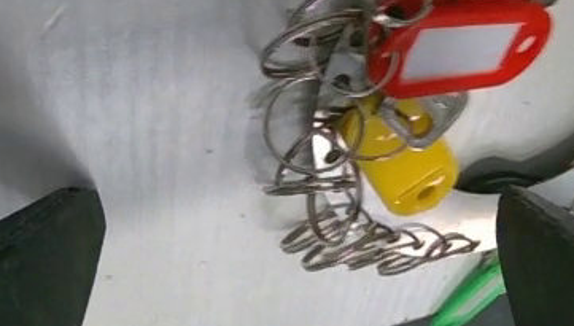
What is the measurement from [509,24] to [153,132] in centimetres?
8.3

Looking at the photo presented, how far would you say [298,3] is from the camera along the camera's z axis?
5.77 inches

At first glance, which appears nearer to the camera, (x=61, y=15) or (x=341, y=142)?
(x=61, y=15)

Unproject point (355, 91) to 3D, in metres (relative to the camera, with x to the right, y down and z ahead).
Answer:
(0.015, -0.016, 0.155)

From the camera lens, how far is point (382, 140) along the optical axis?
16.8 centimetres

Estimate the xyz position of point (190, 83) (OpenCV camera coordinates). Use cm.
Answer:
(-2.1, -1.7, 15.0)

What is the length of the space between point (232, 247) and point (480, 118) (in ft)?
0.260

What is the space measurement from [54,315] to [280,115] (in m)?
0.069

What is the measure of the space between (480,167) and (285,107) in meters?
0.079

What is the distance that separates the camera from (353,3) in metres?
0.148

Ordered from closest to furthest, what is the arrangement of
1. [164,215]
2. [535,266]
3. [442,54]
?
[535,266] < [442,54] < [164,215]

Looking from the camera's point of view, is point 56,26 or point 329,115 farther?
point 329,115

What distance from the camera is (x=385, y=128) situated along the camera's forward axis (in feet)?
0.544

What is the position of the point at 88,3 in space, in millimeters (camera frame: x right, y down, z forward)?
(-37, -30, 128)

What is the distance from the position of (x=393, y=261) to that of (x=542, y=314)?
11.2 centimetres

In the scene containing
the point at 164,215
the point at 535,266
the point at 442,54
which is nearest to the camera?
the point at 535,266

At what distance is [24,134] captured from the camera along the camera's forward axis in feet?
0.467

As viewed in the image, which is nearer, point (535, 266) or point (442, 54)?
point (535, 266)

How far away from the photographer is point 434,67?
151 mm

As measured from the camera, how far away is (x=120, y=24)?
0.133 metres

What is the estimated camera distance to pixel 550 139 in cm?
21.9

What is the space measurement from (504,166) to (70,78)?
0.459ft

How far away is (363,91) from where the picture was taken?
15.4cm
